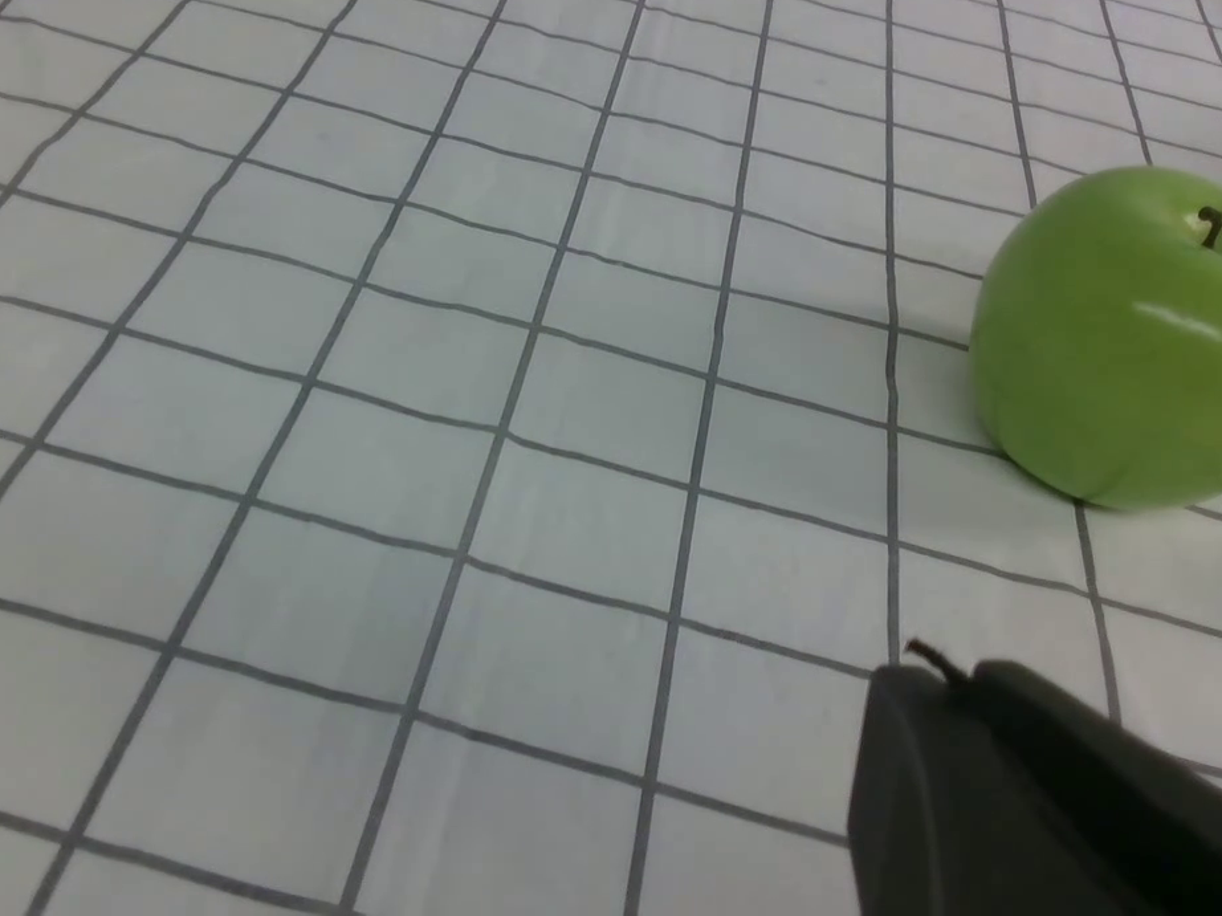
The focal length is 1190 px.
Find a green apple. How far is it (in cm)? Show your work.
Position in the image: (1151, 328)
Edges: (1150, 167), (1150, 507)
Apparent span = 507 − 167 = 340 px
True span ≈ 8.0 cm
Distance = focal length × true span ÷ apparent span = 1190 × 8.0 ÷ 340 = 28.0 cm
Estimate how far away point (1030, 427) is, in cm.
28.9
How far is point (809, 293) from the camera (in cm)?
33.9
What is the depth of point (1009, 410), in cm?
29.2
